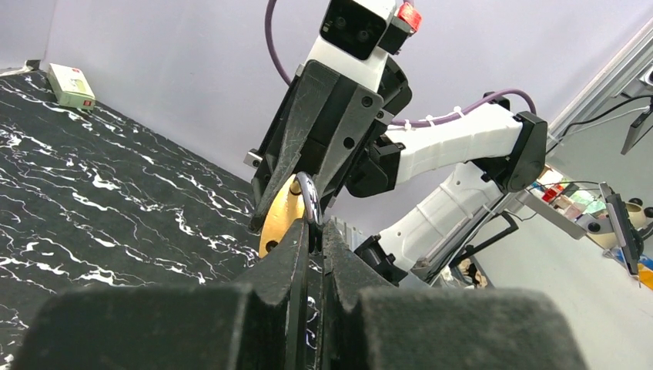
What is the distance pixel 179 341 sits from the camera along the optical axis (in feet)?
0.100

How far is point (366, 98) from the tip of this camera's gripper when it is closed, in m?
0.117

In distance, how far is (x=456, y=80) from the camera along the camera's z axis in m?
0.707

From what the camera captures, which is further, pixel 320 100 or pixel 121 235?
pixel 121 235

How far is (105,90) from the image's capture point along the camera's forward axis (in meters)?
0.744

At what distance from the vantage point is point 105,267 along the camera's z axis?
0.424 meters

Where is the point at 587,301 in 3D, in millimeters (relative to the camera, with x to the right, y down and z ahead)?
(1793, 763, 2209)

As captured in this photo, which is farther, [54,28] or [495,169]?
[54,28]

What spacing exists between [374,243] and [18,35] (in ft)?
2.583

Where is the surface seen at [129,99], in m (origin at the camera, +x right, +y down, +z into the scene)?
(-0.433, -0.202, 0.750)

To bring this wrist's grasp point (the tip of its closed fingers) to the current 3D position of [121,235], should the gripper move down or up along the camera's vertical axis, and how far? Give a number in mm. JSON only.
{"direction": "down", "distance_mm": 50}

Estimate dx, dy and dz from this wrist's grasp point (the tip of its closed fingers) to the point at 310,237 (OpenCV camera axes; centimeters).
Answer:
(-0.1, 0.2, -1.9)

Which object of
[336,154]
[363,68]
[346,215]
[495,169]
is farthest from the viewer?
[346,215]

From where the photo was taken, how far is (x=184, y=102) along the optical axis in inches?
29.42

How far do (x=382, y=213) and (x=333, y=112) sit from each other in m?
0.658

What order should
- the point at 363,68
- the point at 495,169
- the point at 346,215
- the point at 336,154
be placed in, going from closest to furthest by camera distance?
1. the point at 336,154
2. the point at 363,68
3. the point at 495,169
4. the point at 346,215

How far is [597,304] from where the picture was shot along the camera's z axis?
7.042 ft

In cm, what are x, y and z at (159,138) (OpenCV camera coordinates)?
(-35.6, -11.0, 73.0)

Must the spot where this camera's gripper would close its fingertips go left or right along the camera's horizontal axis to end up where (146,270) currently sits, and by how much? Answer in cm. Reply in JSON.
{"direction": "left", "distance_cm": 23.6}

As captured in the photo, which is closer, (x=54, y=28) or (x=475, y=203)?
(x=475, y=203)

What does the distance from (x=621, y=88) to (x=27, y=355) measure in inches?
36.06

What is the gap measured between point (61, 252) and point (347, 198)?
1.936ft

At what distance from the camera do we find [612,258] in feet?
7.266

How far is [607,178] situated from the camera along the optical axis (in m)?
2.731

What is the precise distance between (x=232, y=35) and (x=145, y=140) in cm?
28.5

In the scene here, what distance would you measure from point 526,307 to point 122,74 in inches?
34.39

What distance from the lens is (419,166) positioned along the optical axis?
398 mm
